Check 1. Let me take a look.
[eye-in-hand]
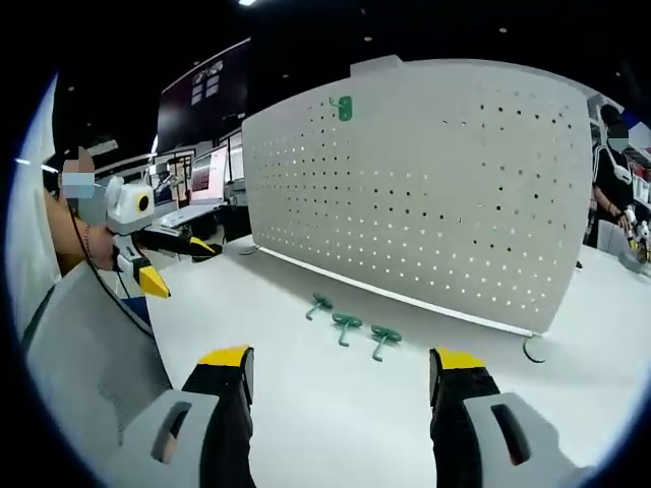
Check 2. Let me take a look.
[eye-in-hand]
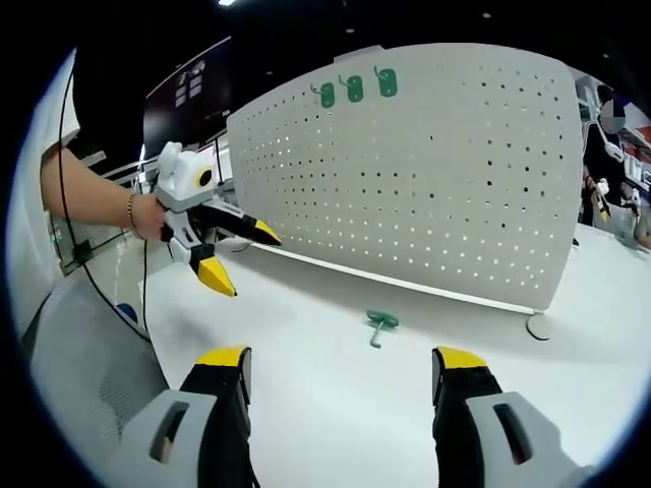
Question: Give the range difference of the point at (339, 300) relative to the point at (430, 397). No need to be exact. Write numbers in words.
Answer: seventeen centimetres

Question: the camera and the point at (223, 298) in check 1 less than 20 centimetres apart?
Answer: no

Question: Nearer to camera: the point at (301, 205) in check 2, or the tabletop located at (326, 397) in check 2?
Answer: the tabletop located at (326, 397) in check 2

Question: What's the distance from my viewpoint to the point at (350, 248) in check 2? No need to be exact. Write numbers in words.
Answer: thirty-eight centimetres

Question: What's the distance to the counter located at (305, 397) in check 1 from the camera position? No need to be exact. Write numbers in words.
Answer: nineteen centimetres

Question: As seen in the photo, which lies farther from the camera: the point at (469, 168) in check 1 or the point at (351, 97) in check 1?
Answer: the point at (351, 97) in check 1

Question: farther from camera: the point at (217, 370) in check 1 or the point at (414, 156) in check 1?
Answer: the point at (414, 156) in check 1

